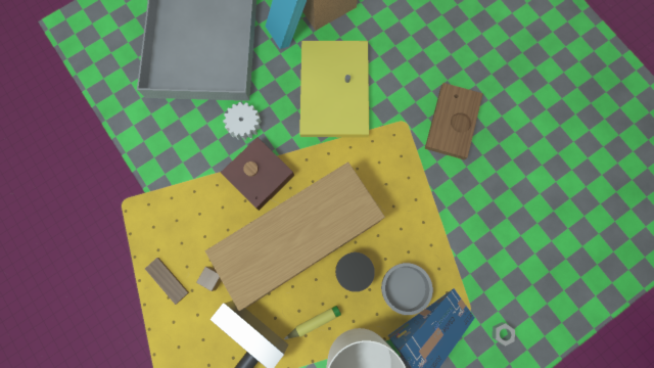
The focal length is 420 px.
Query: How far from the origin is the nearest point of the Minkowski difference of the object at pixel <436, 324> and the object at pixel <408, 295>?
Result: ~5 mm
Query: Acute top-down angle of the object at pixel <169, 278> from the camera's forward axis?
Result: ~42 degrees
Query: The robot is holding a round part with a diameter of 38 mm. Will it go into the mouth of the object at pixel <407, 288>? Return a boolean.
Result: True
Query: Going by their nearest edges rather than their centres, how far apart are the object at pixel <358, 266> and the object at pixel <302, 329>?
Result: ~26 mm
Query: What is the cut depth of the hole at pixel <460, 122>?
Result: ~8 mm
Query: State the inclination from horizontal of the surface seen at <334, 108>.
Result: ~0 degrees
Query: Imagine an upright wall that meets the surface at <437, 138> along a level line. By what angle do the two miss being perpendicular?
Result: ~0 degrees
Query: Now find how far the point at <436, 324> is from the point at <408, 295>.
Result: ~65 mm
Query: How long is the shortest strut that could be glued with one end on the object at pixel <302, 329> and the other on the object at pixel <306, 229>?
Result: ~58 mm
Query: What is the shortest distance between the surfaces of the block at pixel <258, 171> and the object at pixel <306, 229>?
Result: ~21 mm
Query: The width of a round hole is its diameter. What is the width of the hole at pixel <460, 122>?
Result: ~31 mm
